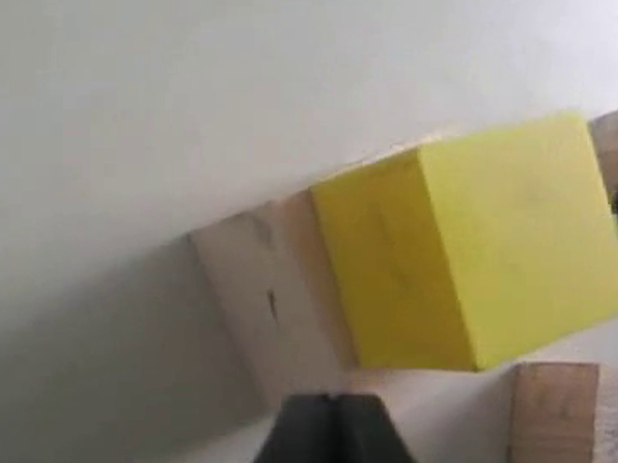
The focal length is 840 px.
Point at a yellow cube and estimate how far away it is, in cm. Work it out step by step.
Position in the image: (477, 251)
Endpoints: (446, 139), (506, 359)
Size in the image = √((506 - 446)² + (359 - 139)²) = 228 px
Actual size ≈ 5.9 cm
Distance = focal length × actual size / size in the image = 840 × 5.9 / 228 = 21.7 cm
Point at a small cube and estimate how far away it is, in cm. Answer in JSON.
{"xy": [595, 424], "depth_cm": 34.6}
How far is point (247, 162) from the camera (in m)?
0.341
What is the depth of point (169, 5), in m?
0.334
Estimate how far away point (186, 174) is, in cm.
32.8
